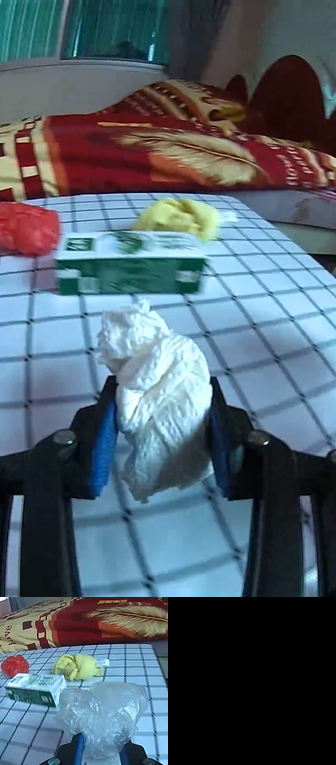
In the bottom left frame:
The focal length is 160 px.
| length (the yellow cloth located at (77, 666)) | 11 cm |
| required jaw opening for the yellow cloth located at (77, 666) | 6 cm |
| front-most of the green-and-white carton located at (36, 690), the yellow cloth located at (77, 666) | The green-and-white carton |
